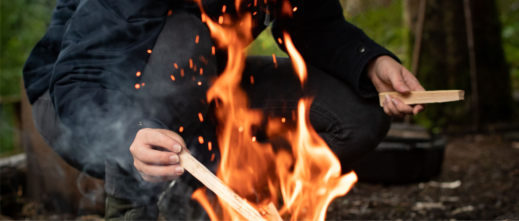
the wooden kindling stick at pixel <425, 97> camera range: 83.2 cm
